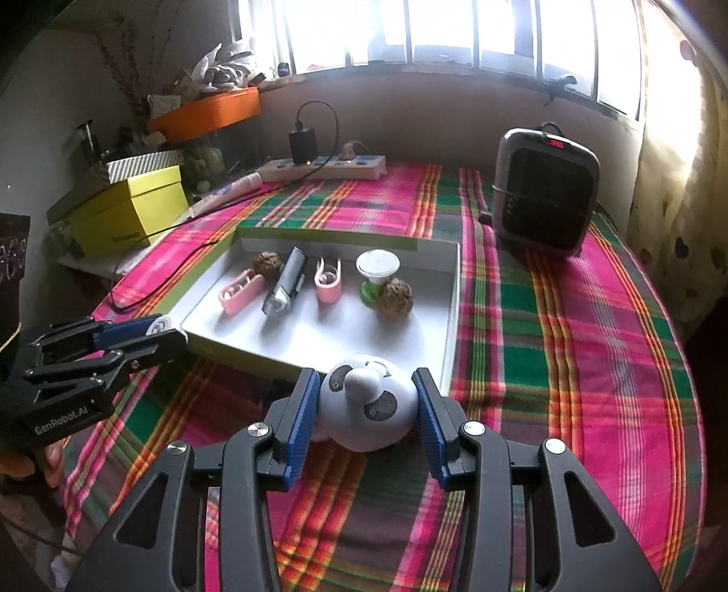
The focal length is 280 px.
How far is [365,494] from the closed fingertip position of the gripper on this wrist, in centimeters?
7.0

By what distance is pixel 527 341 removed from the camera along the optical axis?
0.635 feet

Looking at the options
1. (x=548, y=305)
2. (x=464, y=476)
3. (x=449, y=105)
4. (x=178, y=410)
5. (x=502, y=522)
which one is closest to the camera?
(x=502, y=522)

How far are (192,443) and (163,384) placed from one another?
69 mm

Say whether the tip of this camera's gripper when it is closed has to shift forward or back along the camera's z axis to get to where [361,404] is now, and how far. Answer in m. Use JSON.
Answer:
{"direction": "back", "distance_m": 0.026}

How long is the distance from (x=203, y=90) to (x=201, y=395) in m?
0.58

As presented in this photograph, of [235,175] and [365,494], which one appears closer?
[365,494]

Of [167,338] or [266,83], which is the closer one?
[167,338]

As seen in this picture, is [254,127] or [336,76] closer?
[336,76]

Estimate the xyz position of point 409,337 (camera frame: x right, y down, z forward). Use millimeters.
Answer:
(35, 24, 207)

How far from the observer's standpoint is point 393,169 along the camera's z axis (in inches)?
19.37

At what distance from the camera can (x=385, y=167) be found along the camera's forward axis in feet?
1.57

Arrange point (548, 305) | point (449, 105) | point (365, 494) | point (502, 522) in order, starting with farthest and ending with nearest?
point (449, 105) → point (548, 305) → point (365, 494) → point (502, 522)

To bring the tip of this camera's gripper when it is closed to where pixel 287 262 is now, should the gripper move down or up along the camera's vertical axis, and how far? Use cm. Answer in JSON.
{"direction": "up", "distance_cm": 7.4}

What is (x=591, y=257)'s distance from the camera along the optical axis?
10.53 inches

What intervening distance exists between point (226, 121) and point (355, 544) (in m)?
0.68

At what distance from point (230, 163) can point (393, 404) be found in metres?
0.66

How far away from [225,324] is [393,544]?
0.22 metres

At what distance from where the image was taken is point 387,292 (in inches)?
8.10

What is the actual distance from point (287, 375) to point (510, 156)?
283mm

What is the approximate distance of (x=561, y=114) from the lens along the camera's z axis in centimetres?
36.4

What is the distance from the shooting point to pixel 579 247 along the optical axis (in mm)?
240

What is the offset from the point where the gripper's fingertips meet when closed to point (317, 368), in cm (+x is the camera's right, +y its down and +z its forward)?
(-3.2, 0.8, 6.5)

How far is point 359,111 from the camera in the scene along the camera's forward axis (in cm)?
51.1

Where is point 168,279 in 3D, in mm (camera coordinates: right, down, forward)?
(-240, -32, 285)

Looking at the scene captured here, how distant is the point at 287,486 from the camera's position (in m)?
0.07

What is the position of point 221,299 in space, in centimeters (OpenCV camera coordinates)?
(-12.4, -0.5, 22.6)
